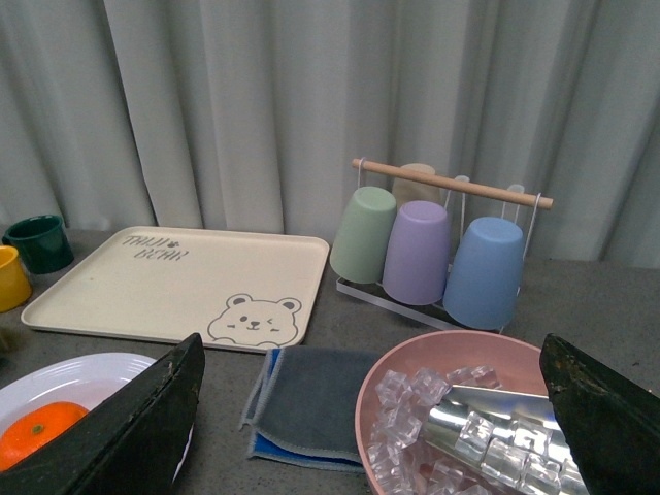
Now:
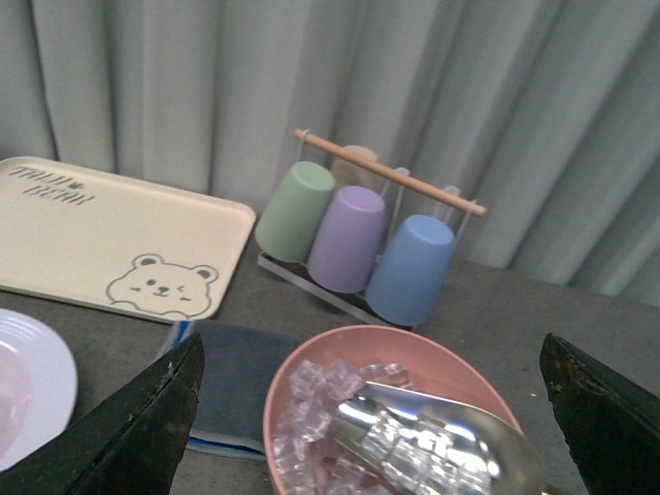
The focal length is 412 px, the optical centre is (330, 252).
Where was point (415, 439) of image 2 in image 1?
[511, 438]
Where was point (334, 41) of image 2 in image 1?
[376, 72]
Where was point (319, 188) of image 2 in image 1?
[381, 208]
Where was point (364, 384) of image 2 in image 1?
[450, 388]
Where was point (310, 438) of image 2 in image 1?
[404, 444]
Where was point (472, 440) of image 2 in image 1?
hidden
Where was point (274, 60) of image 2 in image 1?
[324, 101]
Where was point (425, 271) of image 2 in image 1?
[498, 272]
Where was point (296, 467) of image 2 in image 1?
[392, 472]
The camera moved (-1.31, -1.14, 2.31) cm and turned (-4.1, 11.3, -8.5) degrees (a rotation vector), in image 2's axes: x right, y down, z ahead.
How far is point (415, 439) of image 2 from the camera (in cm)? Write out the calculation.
In image 1: (511, 438)
Lens distortion: small
With the camera's turn undone = (511, 438) rotated by (4.1, -11.3, 8.5) degrees = (393, 411)
Parallax in y = 411 - 439 = -28 px
Pixels from centre = 411 - 252 = 159 px
Depth = (focal length · move down - pixels from centre · move ahead) / parallax = (412 · (-1.14) - 159 · 2.31) / (-28) = (-469.68 - 367.29) / (-28) = -836.97 / (-28) = 29.9 cm
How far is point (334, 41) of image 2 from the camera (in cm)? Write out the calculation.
In image 1: (376, 72)
Lens distortion: small
With the camera's turn undone = (376, 72) rotated by (4.1, -11.3, 8.5) degrees = (324, 41)
Parallax in x = 324 - 334 = -10 px
Pixels from centre = 324 - 330 = -6 px
Depth = (focal length · move right - pixels from centre · move ahead) / parallax = (412 · (-1.31) - (-6) · 2.31) / (-10) = (-539.72 - (-13.86)) / (-10) = -525.86 / (-10) = 52.6 cm
